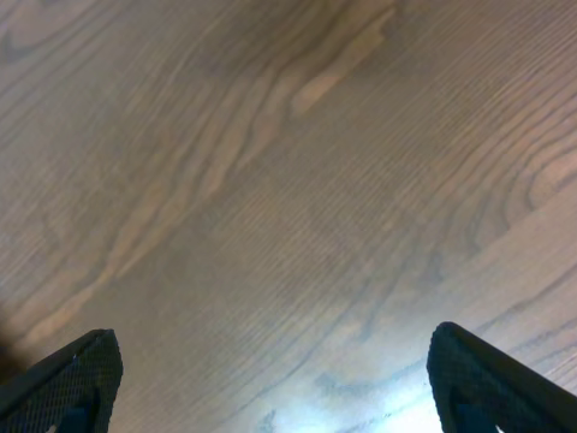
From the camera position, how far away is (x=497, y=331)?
0.31 metres

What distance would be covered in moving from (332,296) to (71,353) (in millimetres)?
268

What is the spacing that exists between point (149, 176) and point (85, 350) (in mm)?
305

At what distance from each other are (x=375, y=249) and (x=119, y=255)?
0.24m

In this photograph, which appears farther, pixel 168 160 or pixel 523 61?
pixel 168 160

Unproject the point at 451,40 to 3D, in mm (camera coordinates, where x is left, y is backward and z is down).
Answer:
(-131, -318, -143)

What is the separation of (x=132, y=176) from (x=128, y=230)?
5.2 centimetres

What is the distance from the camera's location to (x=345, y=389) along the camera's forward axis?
0.33 m

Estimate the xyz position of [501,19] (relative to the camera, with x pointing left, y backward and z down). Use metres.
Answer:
(-0.168, -0.312, -0.156)

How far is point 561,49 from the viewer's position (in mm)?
303

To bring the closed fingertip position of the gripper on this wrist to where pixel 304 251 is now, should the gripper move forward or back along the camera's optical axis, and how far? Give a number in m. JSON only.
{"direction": "forward", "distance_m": 0.240}

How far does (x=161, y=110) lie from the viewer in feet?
1.19

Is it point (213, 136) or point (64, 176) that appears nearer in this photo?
point (213, 136)

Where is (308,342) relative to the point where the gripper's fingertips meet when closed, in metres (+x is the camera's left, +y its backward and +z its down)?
(-0.020, -0.237, 0.072)

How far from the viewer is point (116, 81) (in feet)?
1.23

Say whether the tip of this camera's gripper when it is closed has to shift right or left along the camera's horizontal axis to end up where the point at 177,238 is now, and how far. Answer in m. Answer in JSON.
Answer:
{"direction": "left", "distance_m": 0.099}

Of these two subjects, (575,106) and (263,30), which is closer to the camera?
(575,106)

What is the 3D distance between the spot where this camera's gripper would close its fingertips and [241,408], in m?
0.28

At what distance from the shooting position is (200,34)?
1.178ft

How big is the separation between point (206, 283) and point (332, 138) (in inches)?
6.66

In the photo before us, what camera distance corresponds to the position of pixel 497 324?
1.004 feet

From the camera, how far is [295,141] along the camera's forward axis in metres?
0.34

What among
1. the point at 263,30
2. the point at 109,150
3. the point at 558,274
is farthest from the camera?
the point at 109,150

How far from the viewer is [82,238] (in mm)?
375

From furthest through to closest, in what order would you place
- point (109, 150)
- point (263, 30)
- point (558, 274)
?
point (109, 150), point (263, 30), point (558, 274)

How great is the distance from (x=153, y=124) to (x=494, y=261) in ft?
1.04

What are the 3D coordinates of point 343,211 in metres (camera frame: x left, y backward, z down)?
(-0.045, -0.330, -0.005)
